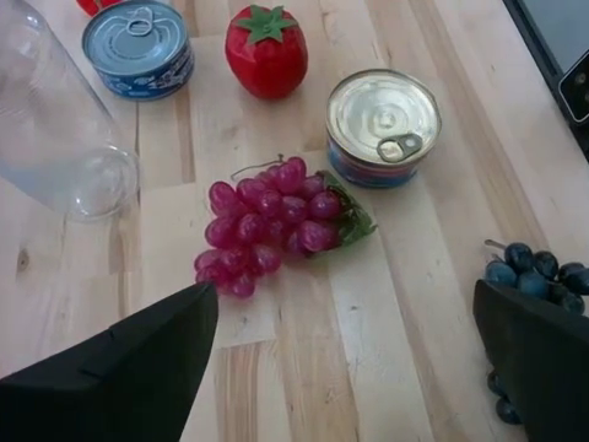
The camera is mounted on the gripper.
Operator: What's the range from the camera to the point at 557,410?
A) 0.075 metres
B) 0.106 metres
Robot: A
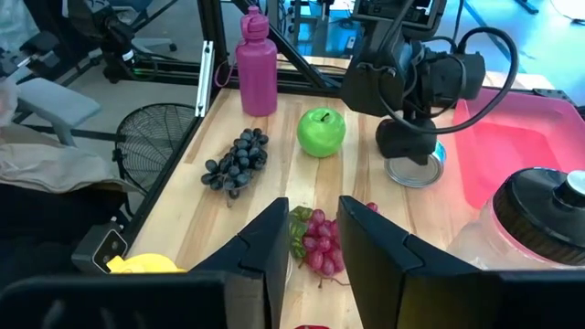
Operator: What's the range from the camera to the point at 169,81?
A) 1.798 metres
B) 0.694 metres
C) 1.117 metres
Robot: B
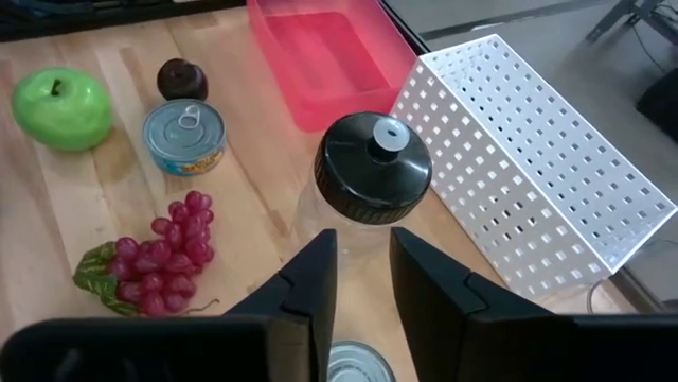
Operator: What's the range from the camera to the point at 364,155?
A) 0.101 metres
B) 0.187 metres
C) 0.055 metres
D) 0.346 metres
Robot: B
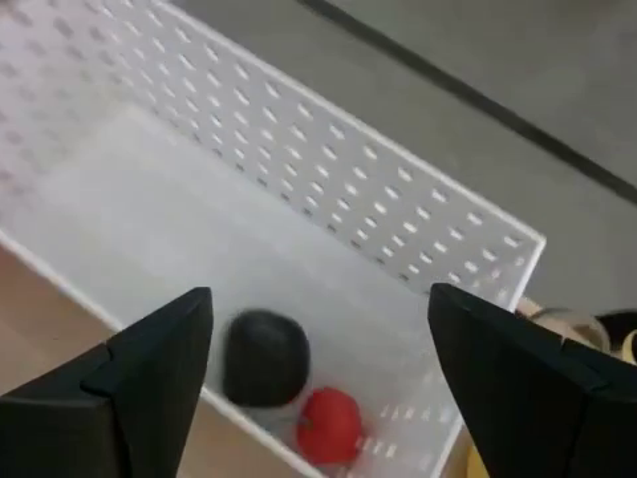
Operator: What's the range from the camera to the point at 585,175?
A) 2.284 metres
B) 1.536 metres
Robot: B
